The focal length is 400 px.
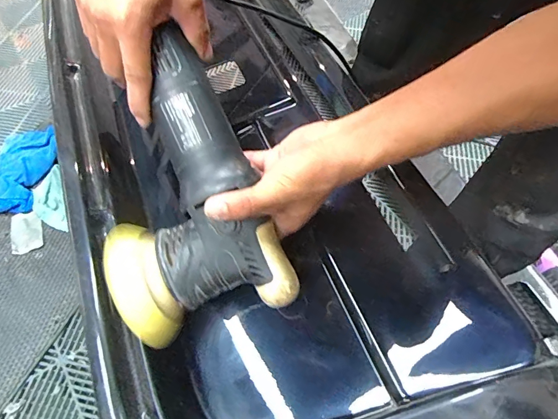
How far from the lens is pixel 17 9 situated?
4.351 feet

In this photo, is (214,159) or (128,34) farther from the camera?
(214,159)

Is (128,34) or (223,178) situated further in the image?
(223,178)

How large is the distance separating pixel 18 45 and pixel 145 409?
4.522ft

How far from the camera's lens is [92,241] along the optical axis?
372 mm

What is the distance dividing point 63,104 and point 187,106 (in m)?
0.24

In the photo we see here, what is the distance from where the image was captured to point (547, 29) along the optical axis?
0.27 metres

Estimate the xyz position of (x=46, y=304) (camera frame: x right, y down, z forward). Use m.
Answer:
(-0.484, 0.197, 0.792)

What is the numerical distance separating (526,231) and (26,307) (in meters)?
0.88

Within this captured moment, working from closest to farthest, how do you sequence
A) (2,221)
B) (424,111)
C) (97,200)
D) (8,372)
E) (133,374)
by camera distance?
(424,111) < (133,374) < (97,200) < (8,372) < (2,221)

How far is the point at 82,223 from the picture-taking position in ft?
1.22

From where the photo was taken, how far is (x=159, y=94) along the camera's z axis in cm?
32.3

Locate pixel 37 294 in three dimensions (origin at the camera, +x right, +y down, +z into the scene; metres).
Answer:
(-0.511, 0.178, 0.803)

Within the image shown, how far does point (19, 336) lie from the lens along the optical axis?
0.76 meters

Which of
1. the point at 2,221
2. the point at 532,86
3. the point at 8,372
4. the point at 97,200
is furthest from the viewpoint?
the point at 2,221

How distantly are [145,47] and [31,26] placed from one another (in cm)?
133.4

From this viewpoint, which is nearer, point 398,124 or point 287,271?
point 398,124

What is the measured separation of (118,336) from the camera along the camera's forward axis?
338mm

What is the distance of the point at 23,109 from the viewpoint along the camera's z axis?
3.559 ft

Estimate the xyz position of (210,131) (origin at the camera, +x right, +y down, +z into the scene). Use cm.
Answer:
(-5.9, -6.6, 32.8)

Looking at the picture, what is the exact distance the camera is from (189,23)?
1.045 feet

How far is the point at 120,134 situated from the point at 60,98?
0.08 metres

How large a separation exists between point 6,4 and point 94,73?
1233mm
